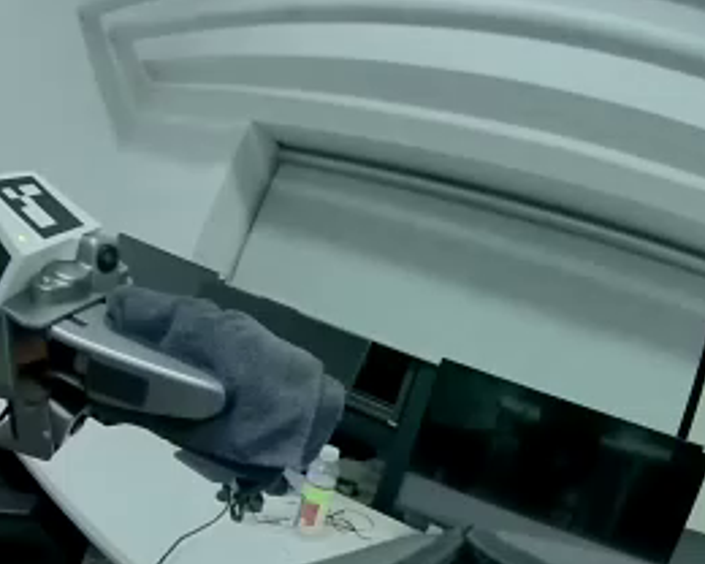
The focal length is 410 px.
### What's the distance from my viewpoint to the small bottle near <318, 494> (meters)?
I'd say 0.786 m.

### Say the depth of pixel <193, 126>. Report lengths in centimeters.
Pixel <193, 126> sits about 176.5 cm away.

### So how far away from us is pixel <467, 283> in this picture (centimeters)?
That's 129.9 cm.

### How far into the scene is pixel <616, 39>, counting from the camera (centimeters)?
Its depth is about 74.4 cm.

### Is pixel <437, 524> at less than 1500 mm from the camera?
Yep

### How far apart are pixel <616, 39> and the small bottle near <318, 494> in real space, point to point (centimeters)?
That's roughly 119.7 cm.

